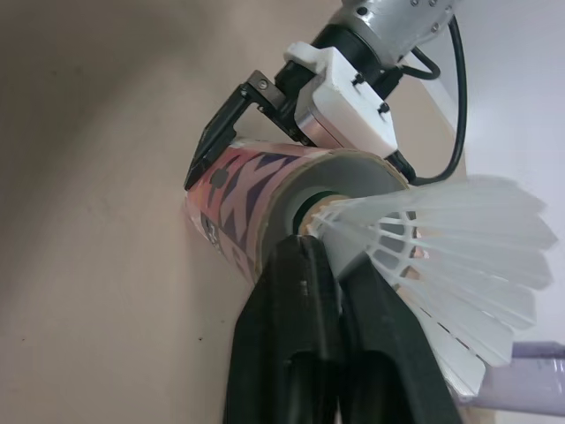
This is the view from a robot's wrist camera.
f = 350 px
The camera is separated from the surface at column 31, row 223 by 17.7 cm.
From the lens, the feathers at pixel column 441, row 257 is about 9.7 cm away.
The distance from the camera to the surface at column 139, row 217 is 21.8 cm.
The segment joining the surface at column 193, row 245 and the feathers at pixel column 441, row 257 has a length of 17.9 cm.
